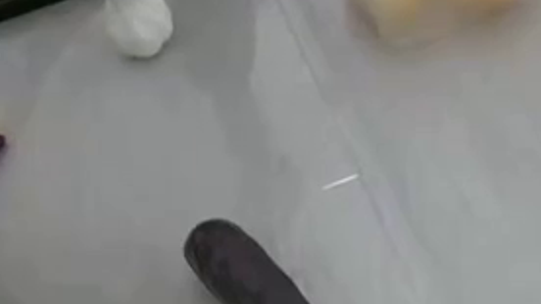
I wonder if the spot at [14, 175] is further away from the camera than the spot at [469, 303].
Yes

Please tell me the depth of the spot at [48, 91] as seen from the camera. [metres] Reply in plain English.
From the viewpoint of this photo, the spot at [48, 91] is 0.554 m away.

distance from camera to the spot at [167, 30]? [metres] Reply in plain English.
The spot at [167, 30] has a depth from the camera of 0.550 m.

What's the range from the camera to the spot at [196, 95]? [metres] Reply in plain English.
Relative to the camera, the spot at [196, 95] sits at a depth of 0.504 m.

